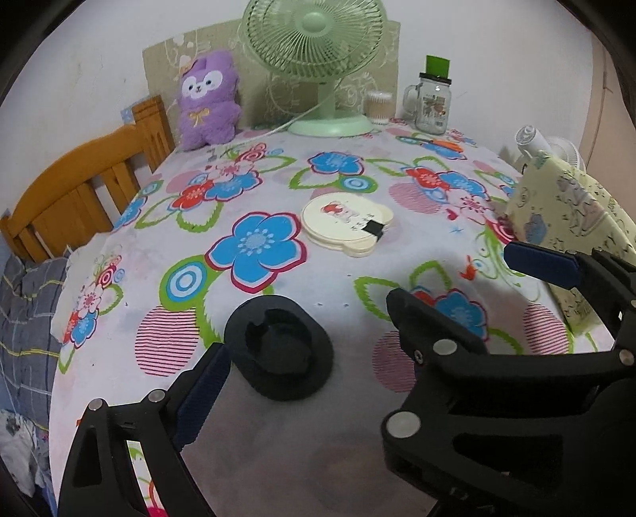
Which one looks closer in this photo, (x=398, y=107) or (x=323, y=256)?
(x=323, y=256)

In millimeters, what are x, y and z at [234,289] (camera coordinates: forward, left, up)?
(168, 62, -8)

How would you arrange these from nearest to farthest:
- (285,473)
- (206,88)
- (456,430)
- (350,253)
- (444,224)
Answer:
(456,430), (285,473), (350,253), (444,224), (206,88)

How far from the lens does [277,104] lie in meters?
0.453

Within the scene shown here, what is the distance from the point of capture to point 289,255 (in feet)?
0.616

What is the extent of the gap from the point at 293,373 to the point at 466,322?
11.7 cm

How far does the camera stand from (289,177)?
10.86 inches

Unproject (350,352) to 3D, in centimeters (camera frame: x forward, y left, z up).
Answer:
(13.6, -1.7, -4.3)

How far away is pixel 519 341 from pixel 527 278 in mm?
75

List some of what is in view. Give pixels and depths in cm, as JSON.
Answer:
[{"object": "floral cloth", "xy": [278, 286], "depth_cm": 16.9}]

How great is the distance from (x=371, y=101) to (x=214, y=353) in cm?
55.0

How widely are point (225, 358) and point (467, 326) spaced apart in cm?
14.9

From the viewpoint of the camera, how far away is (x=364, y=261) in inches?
7.18

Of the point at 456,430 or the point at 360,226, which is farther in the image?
the point at 360,226

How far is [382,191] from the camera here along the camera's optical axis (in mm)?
249

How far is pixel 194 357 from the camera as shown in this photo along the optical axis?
0.134m

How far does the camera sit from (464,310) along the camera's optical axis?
0.151 metres

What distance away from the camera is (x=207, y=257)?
0.191 meters
